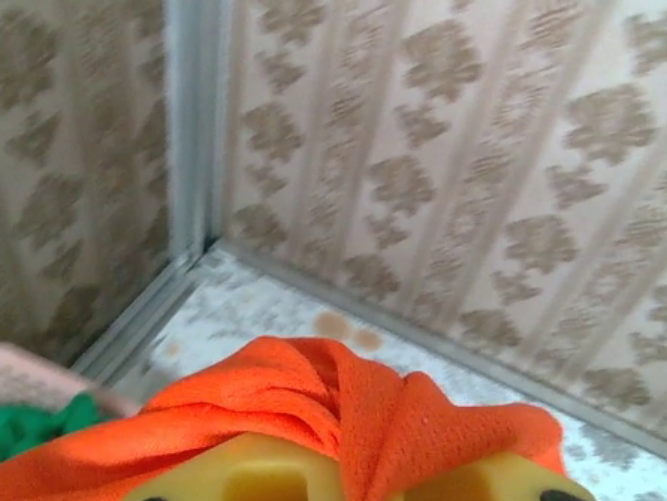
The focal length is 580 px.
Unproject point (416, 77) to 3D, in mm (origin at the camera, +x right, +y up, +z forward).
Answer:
(71, 148, 487)

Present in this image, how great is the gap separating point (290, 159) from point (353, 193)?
0.245 feet

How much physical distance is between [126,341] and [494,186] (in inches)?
15.20

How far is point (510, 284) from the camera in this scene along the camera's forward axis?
0.585 meters

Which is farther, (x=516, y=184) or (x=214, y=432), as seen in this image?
(x=516, y=184)

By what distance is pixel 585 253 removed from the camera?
1.726ft

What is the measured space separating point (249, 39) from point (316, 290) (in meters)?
0.283

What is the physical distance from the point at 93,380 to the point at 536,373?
0.459 m

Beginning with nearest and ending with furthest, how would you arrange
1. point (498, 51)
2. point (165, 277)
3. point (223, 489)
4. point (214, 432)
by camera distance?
point (223, 489) < point (214, 432) < point (498, 51) < point (165, 277)

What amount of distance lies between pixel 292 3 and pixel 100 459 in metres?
0.462

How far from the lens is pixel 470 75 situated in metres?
0.467

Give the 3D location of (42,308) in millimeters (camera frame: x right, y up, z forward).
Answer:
(-258, -51, 521)

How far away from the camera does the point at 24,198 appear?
440 millimetres

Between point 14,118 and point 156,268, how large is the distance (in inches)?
12.55

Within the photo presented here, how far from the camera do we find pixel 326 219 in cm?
63.4

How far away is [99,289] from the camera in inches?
23.50

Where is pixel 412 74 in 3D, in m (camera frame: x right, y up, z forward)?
(0.067, 0.150, 0.487)

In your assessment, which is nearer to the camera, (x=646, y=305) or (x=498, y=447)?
(x=498, y=447)

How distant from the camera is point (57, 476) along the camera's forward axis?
0.106 metres

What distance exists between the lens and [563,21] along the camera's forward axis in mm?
412

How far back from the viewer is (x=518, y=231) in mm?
541

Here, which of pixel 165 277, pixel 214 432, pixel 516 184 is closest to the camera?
pixel 214 432

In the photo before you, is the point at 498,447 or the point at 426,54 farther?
the point at 426,54
